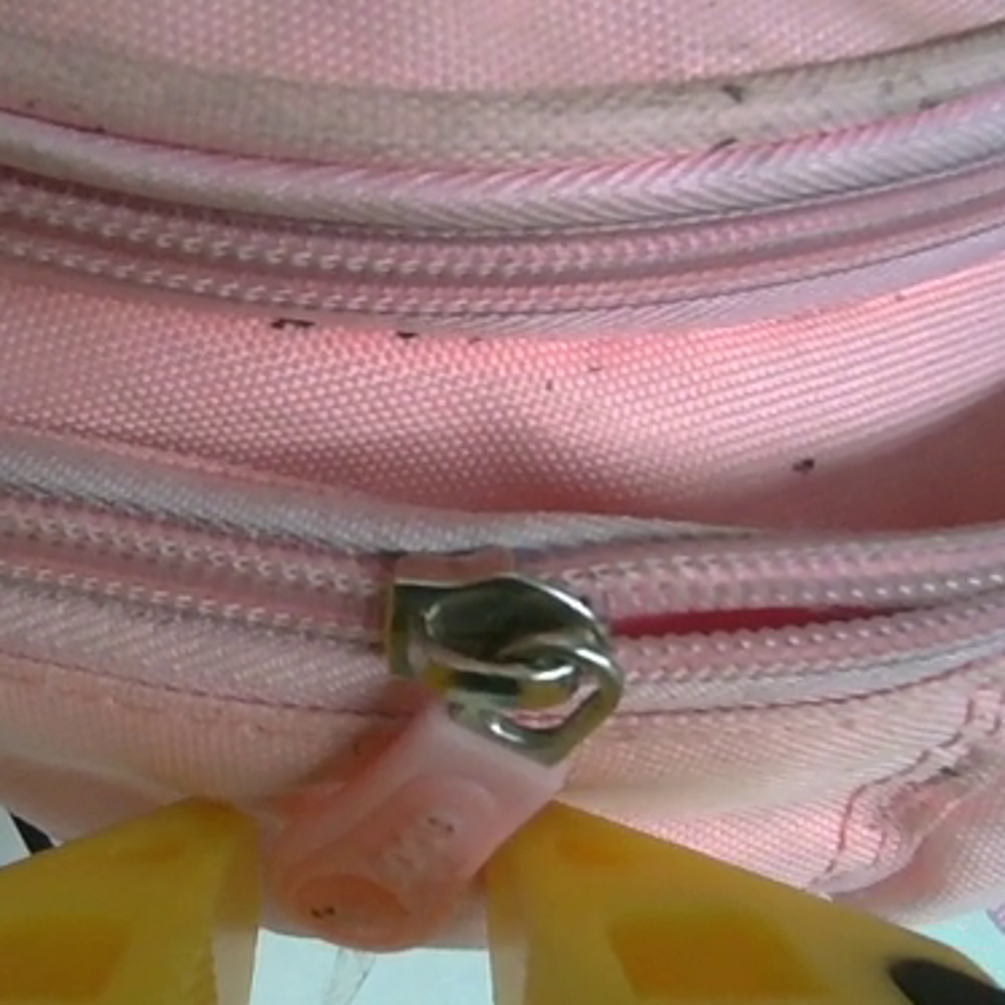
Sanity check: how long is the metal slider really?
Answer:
Approximately 1.6 centimeters.
